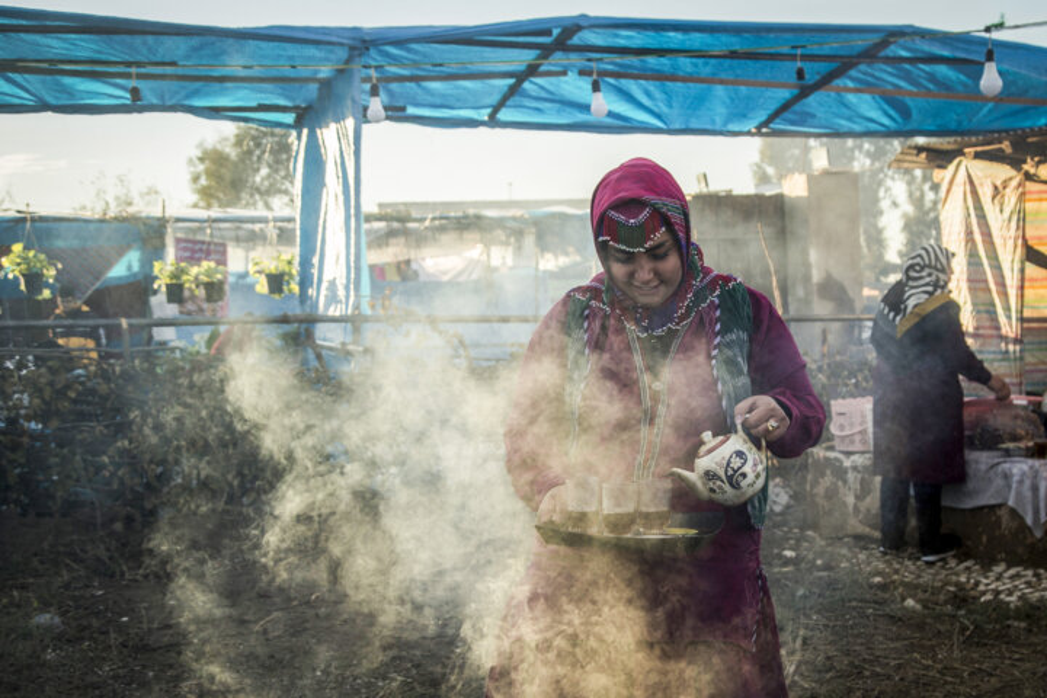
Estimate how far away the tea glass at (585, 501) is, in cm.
184.7
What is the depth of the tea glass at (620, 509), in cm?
183.8
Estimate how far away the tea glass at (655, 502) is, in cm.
184.8
